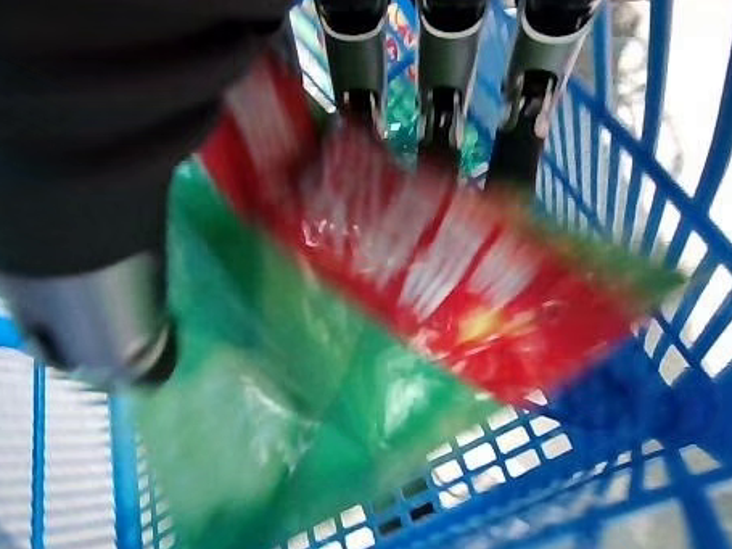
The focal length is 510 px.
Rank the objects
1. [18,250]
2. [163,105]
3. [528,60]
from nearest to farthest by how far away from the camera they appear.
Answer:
[163,105]
[18,250]
[528,60]

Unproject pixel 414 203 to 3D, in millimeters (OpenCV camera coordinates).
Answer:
(14, -20, 142)

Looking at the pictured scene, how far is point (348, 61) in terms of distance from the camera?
0.136m

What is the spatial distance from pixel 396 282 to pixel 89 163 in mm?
95

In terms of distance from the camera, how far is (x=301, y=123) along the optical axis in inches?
5.84

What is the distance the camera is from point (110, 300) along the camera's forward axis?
10.5 centimetres

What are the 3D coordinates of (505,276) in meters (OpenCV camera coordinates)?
(0.038, 0.000, 0.140)

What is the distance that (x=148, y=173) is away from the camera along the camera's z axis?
0.244 feet

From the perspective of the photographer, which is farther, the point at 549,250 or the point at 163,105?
the point at 549,250

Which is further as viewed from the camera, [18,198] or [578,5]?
[578,5]

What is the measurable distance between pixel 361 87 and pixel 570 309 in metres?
0.085

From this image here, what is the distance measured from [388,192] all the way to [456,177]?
0.019 metres

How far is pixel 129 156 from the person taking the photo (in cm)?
7.1

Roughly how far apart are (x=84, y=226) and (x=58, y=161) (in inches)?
0.59

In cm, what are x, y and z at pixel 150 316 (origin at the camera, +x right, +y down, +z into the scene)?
(-5.1, 1.0, 12.1)

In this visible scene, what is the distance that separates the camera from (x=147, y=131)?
6.7cm

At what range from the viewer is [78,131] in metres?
0.062

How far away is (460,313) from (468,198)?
0.111 ft

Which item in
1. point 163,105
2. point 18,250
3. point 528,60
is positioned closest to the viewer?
point 163,105

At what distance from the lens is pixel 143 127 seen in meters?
0.065

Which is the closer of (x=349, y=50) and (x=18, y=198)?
(x=18, y=198)

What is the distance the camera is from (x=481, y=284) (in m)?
0.143
